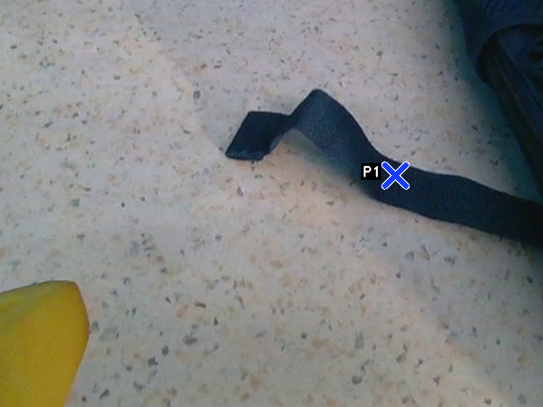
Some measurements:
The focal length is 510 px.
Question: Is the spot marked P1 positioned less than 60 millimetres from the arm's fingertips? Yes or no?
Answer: No

